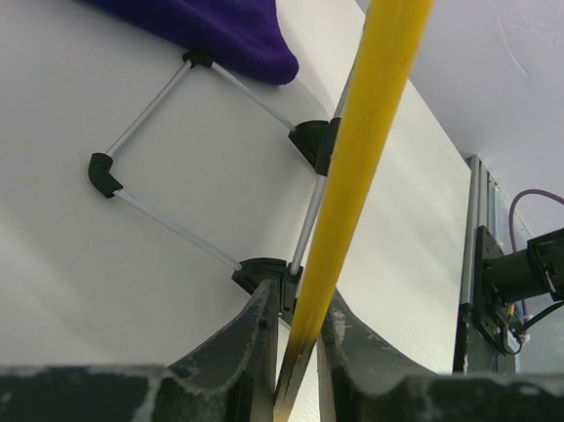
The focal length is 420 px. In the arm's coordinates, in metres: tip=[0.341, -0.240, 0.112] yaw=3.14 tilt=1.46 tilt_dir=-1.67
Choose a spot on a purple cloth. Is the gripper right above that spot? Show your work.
Purple cloth: pixel (221, 26)
Going straight down, the gripper lands at: (160, 352)
Gap right in the picture ≈ -0.005 m (as if seen from straight overhead; perspective puts the point's pixel right of the landing spot)
Gap up in the picture ≈ 0.248 m
Picture right, in the arm's axes = (cos(yaw), sin(yaw)) = (cos(3.14), sin(3.14)) = (-1.000, 0.002)
Picture up, in the arm's axes = (-sin(yaw), cos(yaw)) = (-0.002, -1.000)
Move = gap right * picture right + gap up * picture up = -0.005 * (-1.000, 0.002) + 0.248 * (-0.002, -1.000) = (0.005, -0.248) m
Target = tip + move = (0.341, -0.240) + (0.005, -0.248) = (0.346, -0.488) m
Length of the move = sqrt(0.005^2 + (-0.248)^2) = 0.248 m
Lined up (within 0.02 m)? 0.248 >= 0.02, so no
